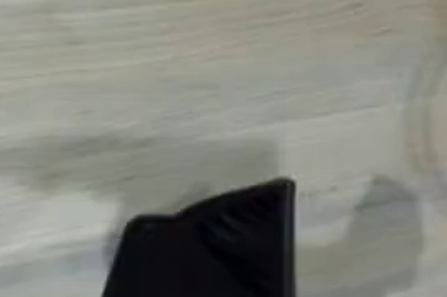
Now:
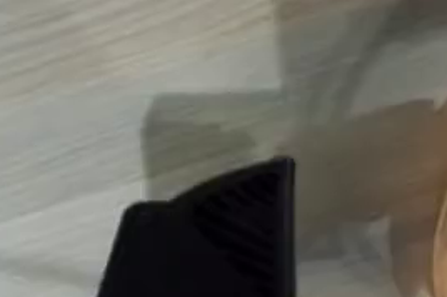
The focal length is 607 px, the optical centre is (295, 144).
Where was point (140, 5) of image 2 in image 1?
[327, 14]
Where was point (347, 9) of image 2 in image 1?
[436, 34]
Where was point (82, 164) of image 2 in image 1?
[281, 104]
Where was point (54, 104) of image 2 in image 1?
[271, 63]
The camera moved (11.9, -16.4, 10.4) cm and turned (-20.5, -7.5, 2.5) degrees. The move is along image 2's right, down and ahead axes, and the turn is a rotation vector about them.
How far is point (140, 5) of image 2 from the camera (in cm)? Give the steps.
In image 1: (327, 14)
Lens distortion: small
Without the rotation = (327, 14) rotated by (20.5, 7.5, -2.5) degrees = (408, -253)
Disparity in x = 408 − 140 = 268 px
Pixels from centre = 408 − 295 = 113 px
Depth = (focal length × move right − pixels from centre × move ahead) ÷ disparity = (607 × 11.9 − 113 × 10.4) ÷ 268 = (7223.3 − 1175.2) ÷ 268 = 6048.1 ÷ 268 = 22.6 cm
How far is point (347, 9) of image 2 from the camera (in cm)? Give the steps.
In image 1: (436, 34)
Lens distortion: small
Without the rotation = (436, 34) rotated by (20.5, 7.5, -2.5) degrees = (541, -239)
Disparity in y = -239 − 9 = -248 px
Pixels from centre = -239 − 144 = -383 px
Depth = (focal length × move down − pixels from centre × move ahead) ÷ disparity = (607 × (-16.4) − (-383) × 10.4) ÷ (-248) = (-9954.8 − (-3983.2)) ÷ (-248) = -5971.6 ÷ (-248) = 24.1 cm
